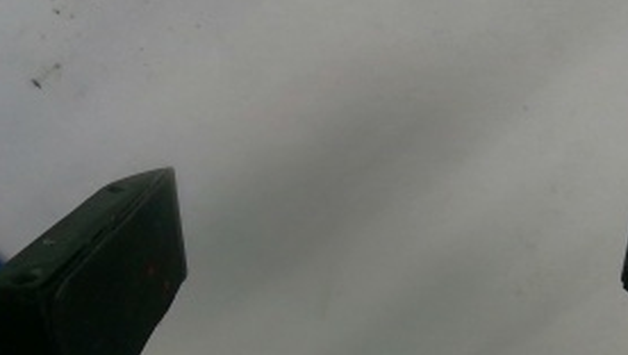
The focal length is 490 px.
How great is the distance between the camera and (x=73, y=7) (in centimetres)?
15.2

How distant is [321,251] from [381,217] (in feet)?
0.084

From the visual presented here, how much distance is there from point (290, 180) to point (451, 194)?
0.059 metres

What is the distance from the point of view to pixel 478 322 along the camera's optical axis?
7.79 inches

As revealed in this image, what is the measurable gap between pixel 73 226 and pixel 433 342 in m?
0.162

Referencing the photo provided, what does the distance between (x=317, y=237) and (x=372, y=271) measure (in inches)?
1.01

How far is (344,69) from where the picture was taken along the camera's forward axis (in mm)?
162

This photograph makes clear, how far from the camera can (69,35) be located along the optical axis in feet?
0.509

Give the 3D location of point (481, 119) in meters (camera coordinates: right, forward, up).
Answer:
(0.059, 0.170, 0.021)

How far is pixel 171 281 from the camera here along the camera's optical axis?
0.316 feet

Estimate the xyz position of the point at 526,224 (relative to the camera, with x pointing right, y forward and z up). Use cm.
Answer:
(8.2, 18.4, -1.8)

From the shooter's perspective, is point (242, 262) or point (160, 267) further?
point (242, 262)

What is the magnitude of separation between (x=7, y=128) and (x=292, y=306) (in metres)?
0.115

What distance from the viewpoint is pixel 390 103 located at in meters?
0.167

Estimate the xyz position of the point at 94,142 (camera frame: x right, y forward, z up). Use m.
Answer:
(-0.072, 0.168, 0.012)

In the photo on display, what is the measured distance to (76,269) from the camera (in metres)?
0.067

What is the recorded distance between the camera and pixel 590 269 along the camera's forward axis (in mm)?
192

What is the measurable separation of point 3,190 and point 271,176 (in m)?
0.089

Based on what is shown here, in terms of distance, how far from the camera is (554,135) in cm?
17.3

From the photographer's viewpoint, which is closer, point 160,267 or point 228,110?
point 160,267
